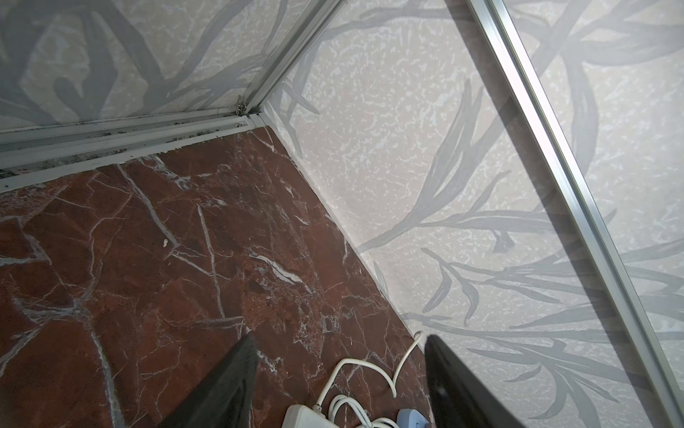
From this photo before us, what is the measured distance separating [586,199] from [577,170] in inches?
1.80

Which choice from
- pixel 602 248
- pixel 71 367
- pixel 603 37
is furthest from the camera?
pixel 602 248

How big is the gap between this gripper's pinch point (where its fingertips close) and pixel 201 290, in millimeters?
253

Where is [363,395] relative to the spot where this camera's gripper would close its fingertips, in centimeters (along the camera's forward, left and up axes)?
(30.8, -3.9, -23.5)

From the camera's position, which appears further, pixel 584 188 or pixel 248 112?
pixel 248 112

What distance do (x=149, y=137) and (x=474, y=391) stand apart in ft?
1.344

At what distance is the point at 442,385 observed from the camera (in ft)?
0.254

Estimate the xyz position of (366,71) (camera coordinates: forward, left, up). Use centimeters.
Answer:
(42.9, -4.5, 23.6)

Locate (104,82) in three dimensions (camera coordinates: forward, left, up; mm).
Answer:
(280, 276, 142)

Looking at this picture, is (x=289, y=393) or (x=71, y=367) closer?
(x=71, y=367)

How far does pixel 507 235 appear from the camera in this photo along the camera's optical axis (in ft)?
1.486

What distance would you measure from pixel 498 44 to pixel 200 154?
1.452 feet

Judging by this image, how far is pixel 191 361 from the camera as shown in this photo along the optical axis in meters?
0.250

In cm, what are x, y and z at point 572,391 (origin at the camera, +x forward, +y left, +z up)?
(53.2, -51.5, -36.9)

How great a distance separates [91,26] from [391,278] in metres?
0.599

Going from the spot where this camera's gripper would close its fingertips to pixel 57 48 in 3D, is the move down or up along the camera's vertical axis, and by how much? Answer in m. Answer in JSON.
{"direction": "up", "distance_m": 0.194}

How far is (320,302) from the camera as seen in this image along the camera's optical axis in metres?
0.413

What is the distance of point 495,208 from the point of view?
0.443m

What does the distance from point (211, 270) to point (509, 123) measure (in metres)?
0.485

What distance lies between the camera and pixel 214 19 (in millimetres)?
308

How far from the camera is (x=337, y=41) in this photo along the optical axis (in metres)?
0.427

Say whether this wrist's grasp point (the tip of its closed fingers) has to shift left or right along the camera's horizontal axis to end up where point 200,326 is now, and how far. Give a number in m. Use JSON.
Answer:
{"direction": "left", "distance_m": 0.157}

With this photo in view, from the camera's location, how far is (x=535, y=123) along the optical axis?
1.124ft

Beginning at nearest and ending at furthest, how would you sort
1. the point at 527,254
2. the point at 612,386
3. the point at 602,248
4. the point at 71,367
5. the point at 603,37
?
the point at 71,367
the point at 603,37
the point at 602,248
the point at 527,254
the point at 612,386

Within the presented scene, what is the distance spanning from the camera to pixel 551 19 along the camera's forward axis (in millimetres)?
321

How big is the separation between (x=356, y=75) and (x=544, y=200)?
38.4 centimetres

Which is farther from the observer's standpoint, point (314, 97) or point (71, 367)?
point (314, 97)
